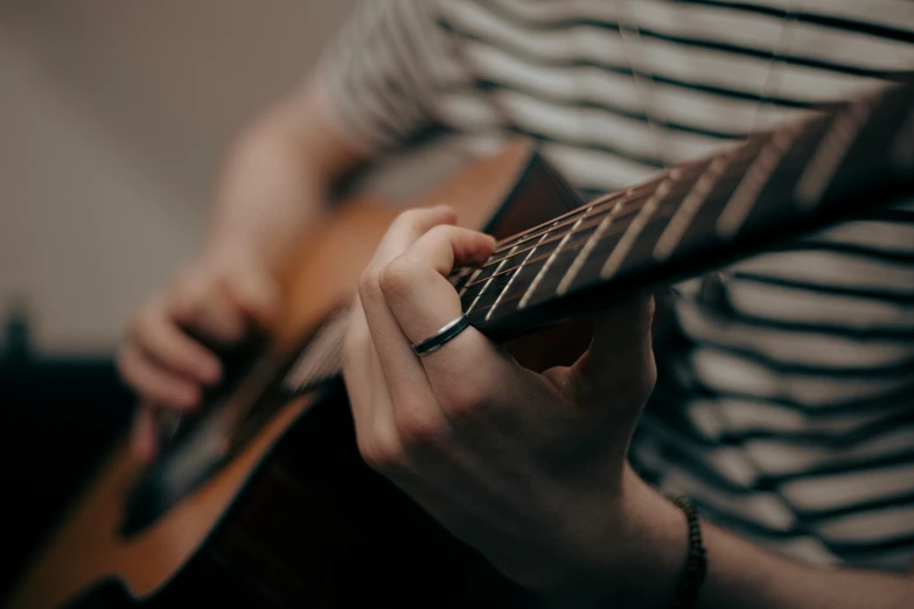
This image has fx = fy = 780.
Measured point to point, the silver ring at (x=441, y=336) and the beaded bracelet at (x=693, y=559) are 154mm apart.
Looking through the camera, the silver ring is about 272mm away.
